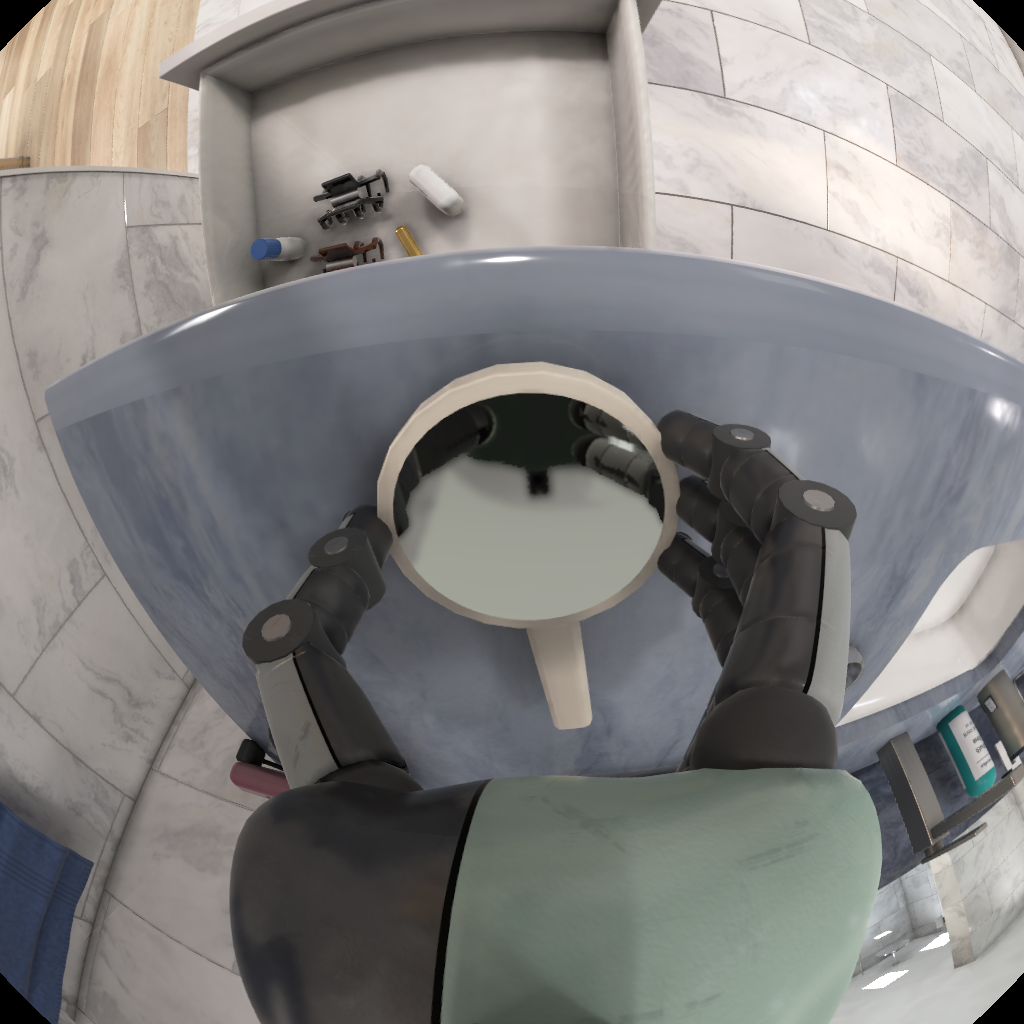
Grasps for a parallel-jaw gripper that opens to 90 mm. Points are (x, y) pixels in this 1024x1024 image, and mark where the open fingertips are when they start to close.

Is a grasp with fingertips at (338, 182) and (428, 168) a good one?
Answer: No

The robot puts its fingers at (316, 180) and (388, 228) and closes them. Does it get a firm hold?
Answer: Yes

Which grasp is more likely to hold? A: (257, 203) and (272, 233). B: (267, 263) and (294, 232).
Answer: B

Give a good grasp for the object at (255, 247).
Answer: [[276, 267], [285, 229]]

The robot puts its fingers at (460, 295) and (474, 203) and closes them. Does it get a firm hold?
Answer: No

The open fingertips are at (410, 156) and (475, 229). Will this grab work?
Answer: Yes

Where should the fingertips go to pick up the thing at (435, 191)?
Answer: [[421, 210], [459, 176]]

